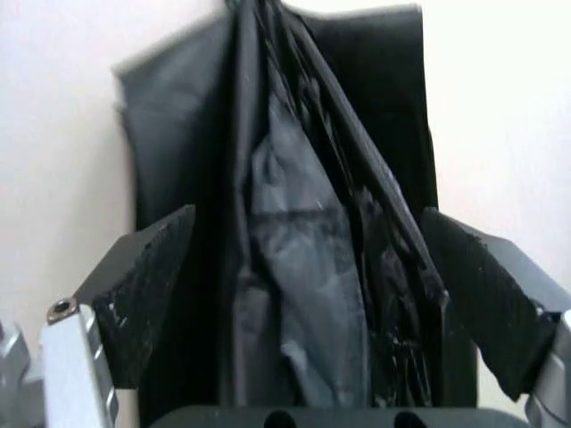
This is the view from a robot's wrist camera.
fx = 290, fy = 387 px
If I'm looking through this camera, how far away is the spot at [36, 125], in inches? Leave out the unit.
7.6
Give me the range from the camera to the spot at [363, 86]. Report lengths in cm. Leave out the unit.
28.1
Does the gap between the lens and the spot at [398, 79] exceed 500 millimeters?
No
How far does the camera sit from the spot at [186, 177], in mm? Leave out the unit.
185
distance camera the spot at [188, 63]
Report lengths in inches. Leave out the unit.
7.7
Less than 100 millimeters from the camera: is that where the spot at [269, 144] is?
No
